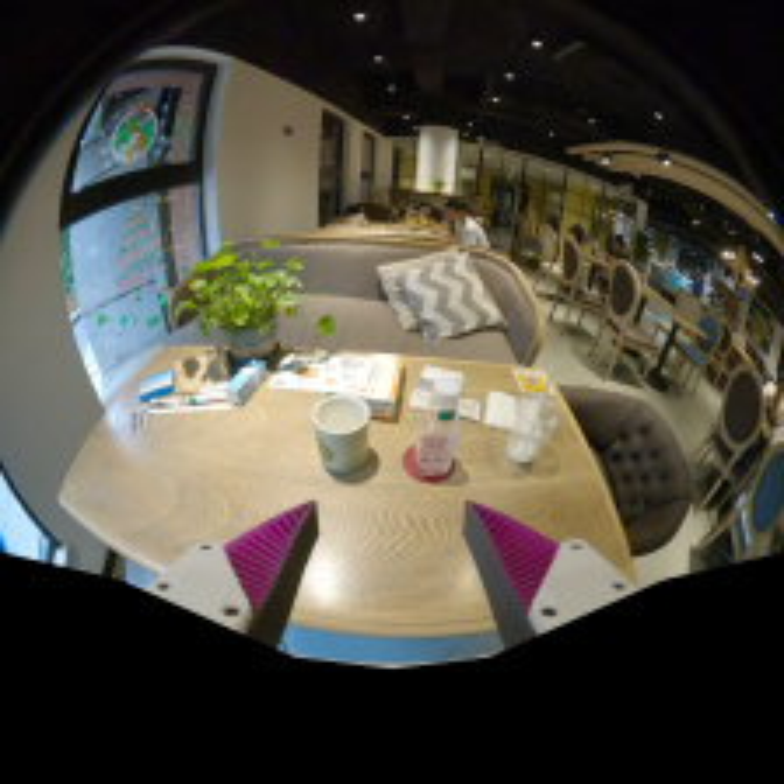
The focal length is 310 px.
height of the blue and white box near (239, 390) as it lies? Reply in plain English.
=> It stands 4.2 centimeters high.
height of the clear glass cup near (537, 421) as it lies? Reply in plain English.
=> It's 11.0 centimeters tall.
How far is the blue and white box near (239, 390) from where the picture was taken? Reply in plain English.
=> Estimated at 57.5 centimeters.
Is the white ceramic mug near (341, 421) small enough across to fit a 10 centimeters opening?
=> Yes.
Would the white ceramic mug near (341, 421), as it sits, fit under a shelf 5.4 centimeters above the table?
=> No.
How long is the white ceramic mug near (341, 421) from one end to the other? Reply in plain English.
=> 12.2 centimeters.
